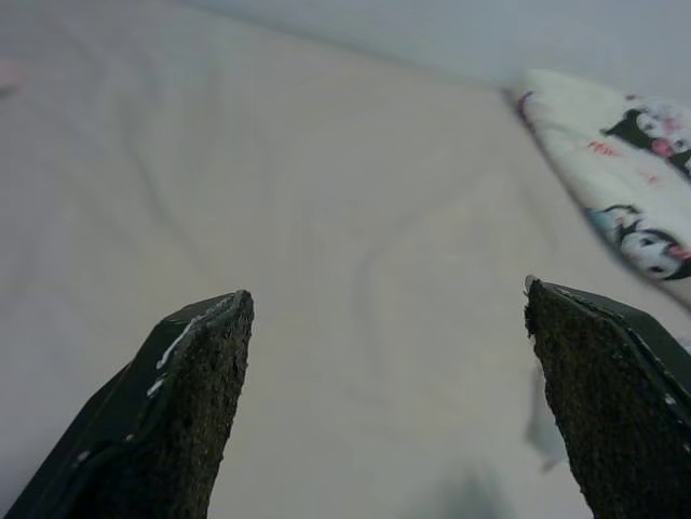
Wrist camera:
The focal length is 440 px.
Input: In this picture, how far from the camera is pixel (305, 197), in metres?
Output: about 0.545 m
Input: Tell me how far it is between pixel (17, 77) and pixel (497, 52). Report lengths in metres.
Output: about 0.828 m
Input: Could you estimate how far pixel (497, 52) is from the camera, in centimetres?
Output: about 89.4 cm
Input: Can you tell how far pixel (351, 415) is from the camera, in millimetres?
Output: about 387 mm
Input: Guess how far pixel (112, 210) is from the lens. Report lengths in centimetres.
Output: about 45.9 cm
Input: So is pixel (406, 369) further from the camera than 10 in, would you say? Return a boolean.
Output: true
